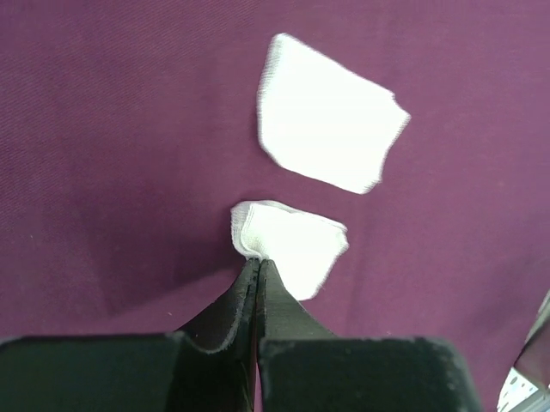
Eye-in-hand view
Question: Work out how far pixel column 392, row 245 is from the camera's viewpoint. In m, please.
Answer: From where the picture was taken, pixel column 392, row 245 is about 0.204 metres away.

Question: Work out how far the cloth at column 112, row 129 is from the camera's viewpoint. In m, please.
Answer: From where the picture was taken, the cloth at column 112, row 129 is about 0.108 metres away.

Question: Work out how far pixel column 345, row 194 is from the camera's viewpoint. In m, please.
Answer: From where the picture was taken, pixel column 345, row 194 is about 0.169 metres away.

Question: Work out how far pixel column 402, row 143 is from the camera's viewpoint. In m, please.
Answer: From where the picture was taken, pixel column 402, row 143 is about 0.174 metres away.

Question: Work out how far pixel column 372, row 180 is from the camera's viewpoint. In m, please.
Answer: From where the picture was taken, pixel column 372, row 180 is about 0.172 metres away.

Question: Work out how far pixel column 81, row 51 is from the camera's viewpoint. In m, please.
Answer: From where the picture was taken, pixel column 81, row 51 is about 0.096 metres away.

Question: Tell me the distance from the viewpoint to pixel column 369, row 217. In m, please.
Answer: Relative to the camera, pixel column 369, row 217 sits at a depth of 0.184 metres.

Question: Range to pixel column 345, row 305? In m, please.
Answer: The estimated depth of pixel column 345, row 305 from the camera is 0.205 metres.

